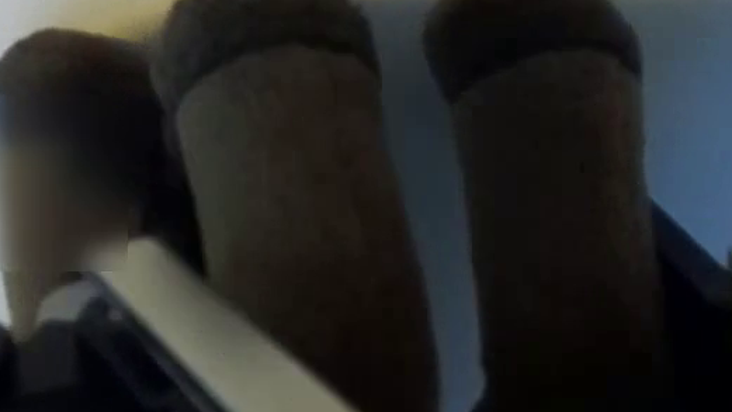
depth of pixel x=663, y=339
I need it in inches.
Its depth is about 5.9in.

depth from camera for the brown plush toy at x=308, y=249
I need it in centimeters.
I'd estimate 13.3cm.

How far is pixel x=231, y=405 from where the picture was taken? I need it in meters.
Pixel x=231, y=405 sits about 0.094m away.

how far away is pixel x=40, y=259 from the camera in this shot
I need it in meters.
Roughly 0.150m from the viewpoint.

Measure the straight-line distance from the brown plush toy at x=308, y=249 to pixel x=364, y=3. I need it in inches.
Approximately 2.3in.

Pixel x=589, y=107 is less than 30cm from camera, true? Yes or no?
Yes

